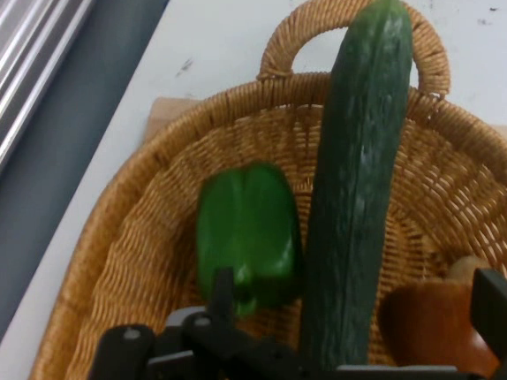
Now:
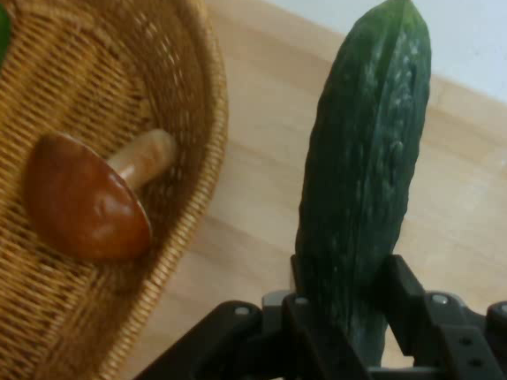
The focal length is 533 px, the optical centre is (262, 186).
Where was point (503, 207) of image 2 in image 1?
out of view
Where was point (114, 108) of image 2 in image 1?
[400, 252]
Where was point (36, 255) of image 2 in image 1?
out of view
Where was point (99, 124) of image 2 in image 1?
[393, 270]
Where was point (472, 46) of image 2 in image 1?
out of view
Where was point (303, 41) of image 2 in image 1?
out of view
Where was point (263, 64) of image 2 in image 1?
hidden
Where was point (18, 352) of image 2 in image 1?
out of view
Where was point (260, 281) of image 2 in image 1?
out of view
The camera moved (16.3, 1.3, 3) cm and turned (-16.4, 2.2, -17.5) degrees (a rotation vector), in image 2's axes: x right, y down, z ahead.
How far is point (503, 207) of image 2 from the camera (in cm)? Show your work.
Match in image 1: out of view, so can't triangulate
Depth by eye ~ 32.7 cm
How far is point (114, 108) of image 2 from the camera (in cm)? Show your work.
Match in image 1: (400, 252)
Lens distortion: small
With the camera's turn undone = (400, 252) rotated by (16.4, -2.2, 17.5) degrees = (375, 136)
Shift in x = 375 - 114 = 261 px
Pixels from centre = 375 - 262 = 113 px
Depth = (focal length * move right - pixels from centre * move ahead) / shift = (533 * 16.3 - 113 * 3) / 261 = (8687.9 - 339) / 261 = 8348.9 / 261 = 32.0 cm
